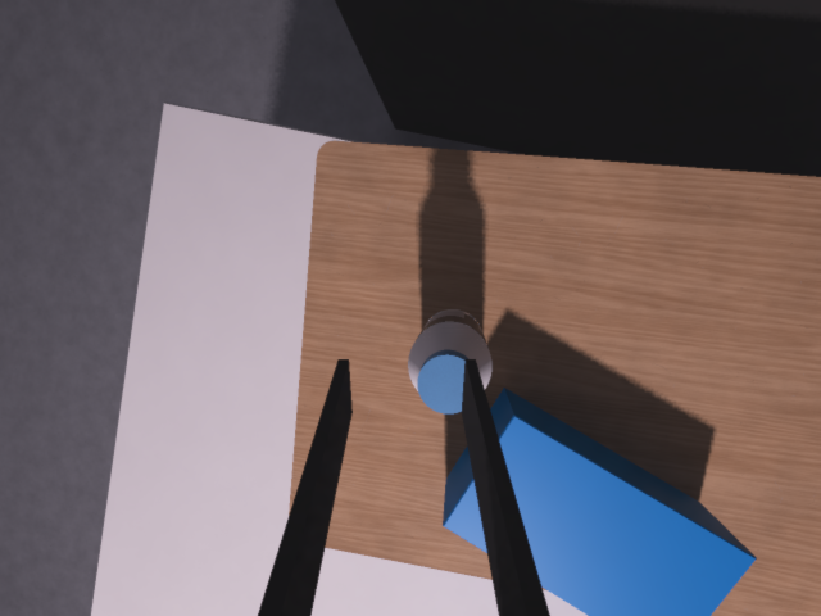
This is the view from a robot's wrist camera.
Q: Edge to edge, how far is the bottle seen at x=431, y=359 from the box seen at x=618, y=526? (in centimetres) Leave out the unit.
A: 3.1
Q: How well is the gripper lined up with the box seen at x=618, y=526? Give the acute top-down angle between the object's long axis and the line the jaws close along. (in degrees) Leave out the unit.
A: 29
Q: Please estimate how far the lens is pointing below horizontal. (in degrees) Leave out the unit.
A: 81
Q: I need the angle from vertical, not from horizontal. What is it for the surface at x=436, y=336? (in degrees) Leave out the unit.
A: 25
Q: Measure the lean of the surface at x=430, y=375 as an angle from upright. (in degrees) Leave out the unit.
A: 90
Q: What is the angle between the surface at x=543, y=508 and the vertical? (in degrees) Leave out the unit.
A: 90
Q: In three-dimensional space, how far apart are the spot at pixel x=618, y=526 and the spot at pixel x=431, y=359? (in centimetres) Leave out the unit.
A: 18.2
